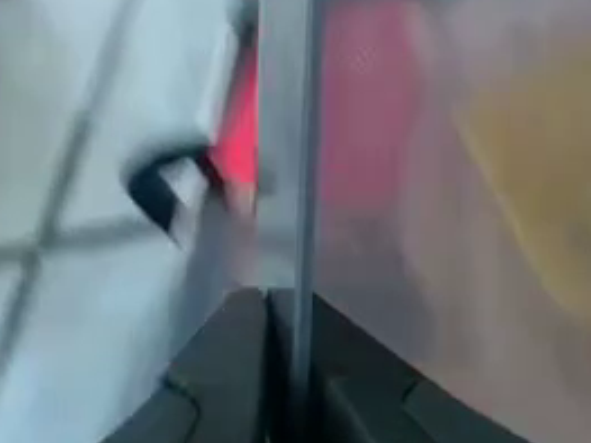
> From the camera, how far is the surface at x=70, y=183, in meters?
2.315
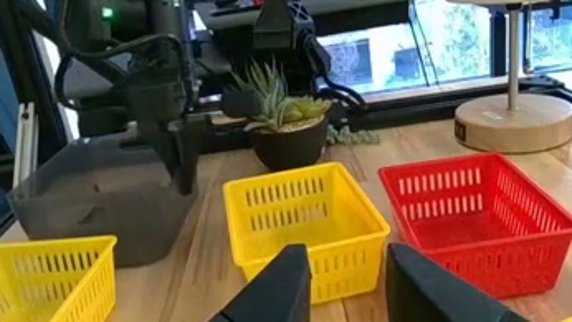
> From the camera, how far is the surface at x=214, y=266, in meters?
0.476
